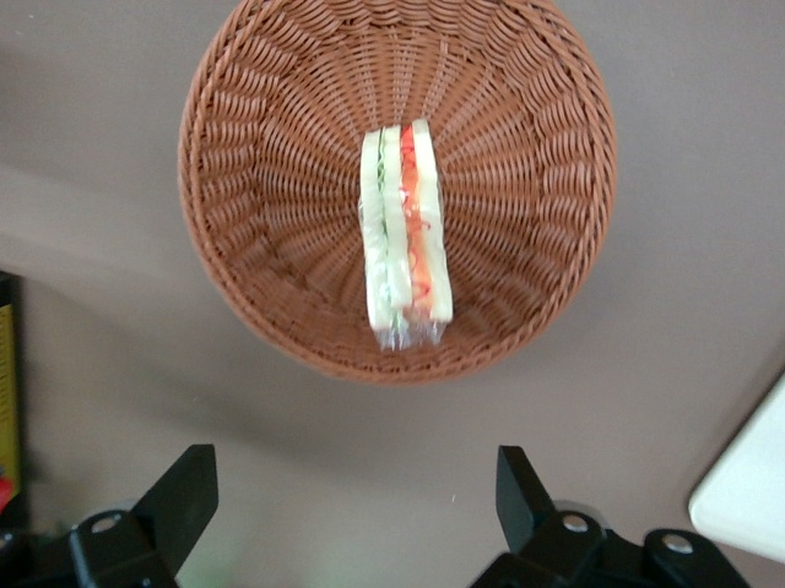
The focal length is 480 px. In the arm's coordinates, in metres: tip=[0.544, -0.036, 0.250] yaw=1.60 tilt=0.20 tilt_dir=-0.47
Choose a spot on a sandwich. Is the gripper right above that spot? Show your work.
Sandwich: at (402, 233)
Where the gripper would land: (392, 323)
Offset right in the picture ≈ 0.002 m
Offset up in the picture ≈ 0.045 m
Picture right, in the arm's axes = (cos(yaw), sin(yaw)) = (cos(1.60), sin(1.60)) = (-0.029, 1.000)
Picture up, in the arm's axes = (-sin(yaw), cos(yaw)) = (-1.000, -0.029)
Move = offset right × picture right + offset up × picture up = 0.002 × (-0.029, 1.000) + 0.045 × (-1.000, -0.029) = (-0.045, 0.001) m
Goal = tip + move = (0.544, -0.036) + (-0.045, 0.001) = (0.499, -0.035) m
Length of the move = √((-0.045)² + 0.001²) = 0.045 m
Lined up (within 0.02 m)? 0.045 ≥ 0.02, so no
